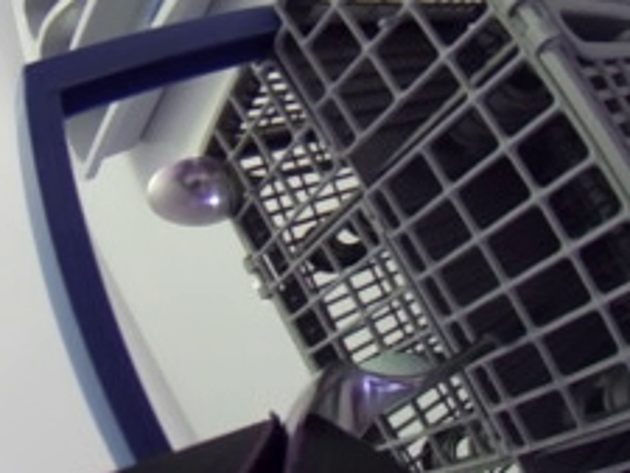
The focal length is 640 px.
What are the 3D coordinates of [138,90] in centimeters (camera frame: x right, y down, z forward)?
(-5.0, -4.2, 17.2)

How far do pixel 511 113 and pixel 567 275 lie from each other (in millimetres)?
44

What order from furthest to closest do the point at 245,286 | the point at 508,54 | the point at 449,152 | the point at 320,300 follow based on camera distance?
1. the point at 245,286
2. the point at 320,300
3. the point at 449,152
4. the point at 508,54

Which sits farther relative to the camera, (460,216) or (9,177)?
(9,177)

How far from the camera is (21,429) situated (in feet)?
1.926

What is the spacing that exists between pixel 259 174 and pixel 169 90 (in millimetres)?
303

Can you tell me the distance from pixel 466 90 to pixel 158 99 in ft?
1.311

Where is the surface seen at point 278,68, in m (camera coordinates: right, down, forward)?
(-0.012, -0.054, 0.200)

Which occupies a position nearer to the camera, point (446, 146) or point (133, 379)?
point (133, 379)

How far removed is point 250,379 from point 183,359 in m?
0.121

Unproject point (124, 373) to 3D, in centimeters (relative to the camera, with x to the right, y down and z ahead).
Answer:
(-3.9, 2.8, 12.2)

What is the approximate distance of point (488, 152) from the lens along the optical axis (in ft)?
0.521

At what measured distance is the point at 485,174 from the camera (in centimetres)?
16.0

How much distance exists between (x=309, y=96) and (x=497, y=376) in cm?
9.9

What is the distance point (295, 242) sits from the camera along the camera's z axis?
226 millimetres

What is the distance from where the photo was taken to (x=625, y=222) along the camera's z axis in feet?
0.428

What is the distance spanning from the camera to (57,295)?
0.128 metres

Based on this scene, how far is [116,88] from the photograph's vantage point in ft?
0.536

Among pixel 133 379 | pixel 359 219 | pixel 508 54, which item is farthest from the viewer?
pixel 359 219

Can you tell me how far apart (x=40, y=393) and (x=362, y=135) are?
56.9 cm

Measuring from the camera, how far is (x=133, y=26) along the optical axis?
19.66 inches

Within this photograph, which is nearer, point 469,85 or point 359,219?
point 469,85

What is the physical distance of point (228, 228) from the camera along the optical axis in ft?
1.594
